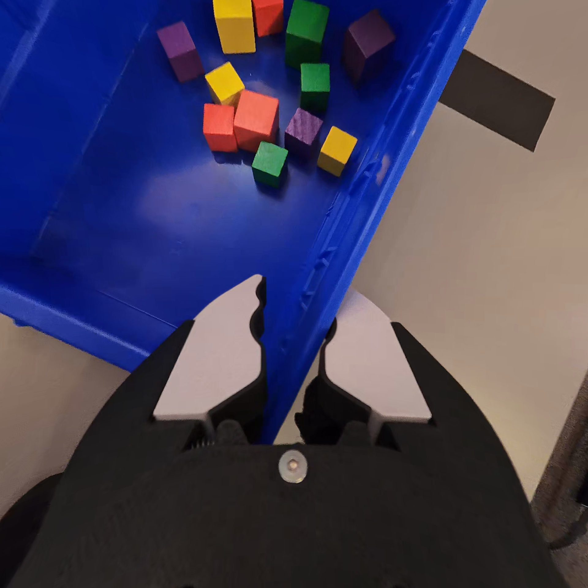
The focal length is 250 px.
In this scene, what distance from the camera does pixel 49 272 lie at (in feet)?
0.571

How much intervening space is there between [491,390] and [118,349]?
268 millimetres

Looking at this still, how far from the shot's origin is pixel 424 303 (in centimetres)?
19.8

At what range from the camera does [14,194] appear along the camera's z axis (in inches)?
6.15

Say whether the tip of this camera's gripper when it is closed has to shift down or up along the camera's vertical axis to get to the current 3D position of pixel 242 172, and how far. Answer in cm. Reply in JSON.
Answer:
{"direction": "up", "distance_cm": 8.4}

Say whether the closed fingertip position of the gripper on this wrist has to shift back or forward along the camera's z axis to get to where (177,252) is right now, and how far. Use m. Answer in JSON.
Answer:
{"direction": "forward", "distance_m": 0.042}

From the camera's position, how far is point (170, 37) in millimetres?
165

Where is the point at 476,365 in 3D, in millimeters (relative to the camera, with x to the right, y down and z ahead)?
(148, 58, 200)

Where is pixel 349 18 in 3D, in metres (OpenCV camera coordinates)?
(0.041, -0.200, 0.179)

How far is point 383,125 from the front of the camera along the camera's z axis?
14.2cm

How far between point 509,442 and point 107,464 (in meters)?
0.275

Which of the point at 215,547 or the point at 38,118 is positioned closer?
the point at 215,547

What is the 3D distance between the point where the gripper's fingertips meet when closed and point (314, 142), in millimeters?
107

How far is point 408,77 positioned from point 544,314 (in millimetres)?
208

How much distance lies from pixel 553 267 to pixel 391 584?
267mm

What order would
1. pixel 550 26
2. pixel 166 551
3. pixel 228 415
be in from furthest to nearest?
pixel 550 26 → pixel 228 415 → pixel 166 551

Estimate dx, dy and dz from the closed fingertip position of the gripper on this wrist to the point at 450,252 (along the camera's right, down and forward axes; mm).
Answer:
(127, -25, 55)

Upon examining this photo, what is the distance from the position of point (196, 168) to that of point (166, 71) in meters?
0.075

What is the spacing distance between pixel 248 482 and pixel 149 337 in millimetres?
136

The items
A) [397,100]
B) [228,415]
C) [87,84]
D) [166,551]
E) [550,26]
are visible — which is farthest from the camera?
[550,26]

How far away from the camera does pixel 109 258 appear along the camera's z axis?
18.3cm

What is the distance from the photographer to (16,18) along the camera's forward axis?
0.126 m

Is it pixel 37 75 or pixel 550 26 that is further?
pixel 550 26

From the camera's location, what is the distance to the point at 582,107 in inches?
8.02

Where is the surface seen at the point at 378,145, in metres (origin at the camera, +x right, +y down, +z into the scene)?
(0.045, -0.079, 0.132)

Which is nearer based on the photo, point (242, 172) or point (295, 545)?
point (295, 545)

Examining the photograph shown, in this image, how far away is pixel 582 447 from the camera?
100.5 cm
